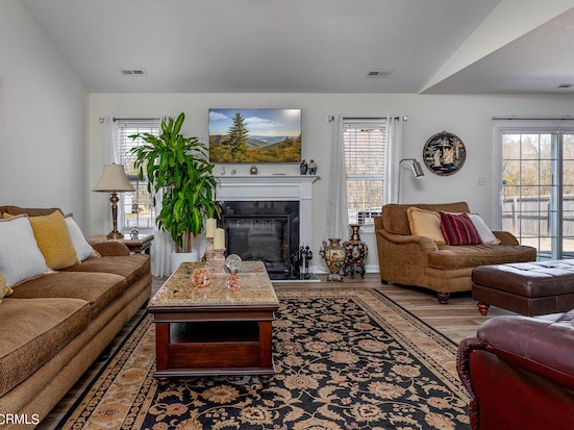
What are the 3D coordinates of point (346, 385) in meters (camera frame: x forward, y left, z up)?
(2.13, -0.31, -0.91)

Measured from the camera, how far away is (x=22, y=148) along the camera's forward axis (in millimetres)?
3581

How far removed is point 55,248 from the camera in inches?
112

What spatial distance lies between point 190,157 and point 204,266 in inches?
77.3

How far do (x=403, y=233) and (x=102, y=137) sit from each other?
4.00 m

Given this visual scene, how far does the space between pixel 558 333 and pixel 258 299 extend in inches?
53.7

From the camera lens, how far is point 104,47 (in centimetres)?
428

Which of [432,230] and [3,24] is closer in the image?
[3,24]

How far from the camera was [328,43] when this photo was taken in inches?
171

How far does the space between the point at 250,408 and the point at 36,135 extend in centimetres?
342

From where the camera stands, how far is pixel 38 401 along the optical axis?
1583mm

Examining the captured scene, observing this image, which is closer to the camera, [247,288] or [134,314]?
[247,288]

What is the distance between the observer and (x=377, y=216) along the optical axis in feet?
16.7

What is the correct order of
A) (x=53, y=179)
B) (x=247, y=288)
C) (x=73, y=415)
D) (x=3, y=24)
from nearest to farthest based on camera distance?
(x=73, y=415)
(x=247, y=288)
(x=3, y=24)
(x=53, y=179)

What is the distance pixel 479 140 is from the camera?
5619 millimetres

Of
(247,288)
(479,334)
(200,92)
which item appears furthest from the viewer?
(200,92)

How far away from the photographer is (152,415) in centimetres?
181

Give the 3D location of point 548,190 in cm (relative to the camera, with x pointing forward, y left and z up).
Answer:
(570, -366, 35)

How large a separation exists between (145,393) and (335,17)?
3641 mm

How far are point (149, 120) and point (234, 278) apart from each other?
3593mm

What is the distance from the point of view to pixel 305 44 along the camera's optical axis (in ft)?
14.3

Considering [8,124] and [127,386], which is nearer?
[127,386]

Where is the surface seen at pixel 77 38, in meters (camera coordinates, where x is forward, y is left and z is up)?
(4.12, 2.17, 1.83)
